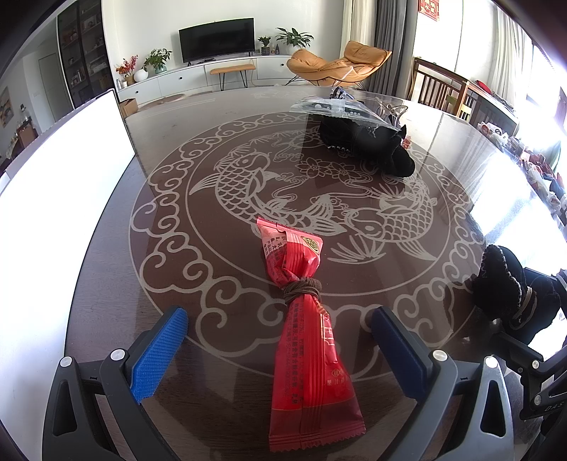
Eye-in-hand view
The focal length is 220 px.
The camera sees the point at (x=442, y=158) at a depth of 23.7 cm.
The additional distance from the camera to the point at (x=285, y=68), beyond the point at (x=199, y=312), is 188.4 cm.
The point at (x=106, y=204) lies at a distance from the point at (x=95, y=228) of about 3.2 cm.
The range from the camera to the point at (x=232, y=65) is 187.9 cm.
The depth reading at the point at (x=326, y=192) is 17.5 cm.
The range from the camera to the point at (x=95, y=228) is 15.6 cm.
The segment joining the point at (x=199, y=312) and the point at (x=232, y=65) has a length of 282.0 cm.
